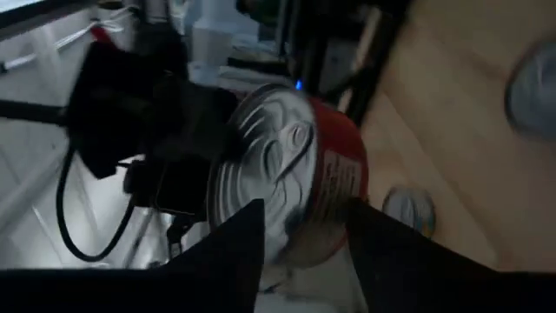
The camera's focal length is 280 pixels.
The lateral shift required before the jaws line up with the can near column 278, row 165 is 1 centimeter left.
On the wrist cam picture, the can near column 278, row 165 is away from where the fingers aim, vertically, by 1 centimeter up.
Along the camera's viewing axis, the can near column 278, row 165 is 12 centimeters out.
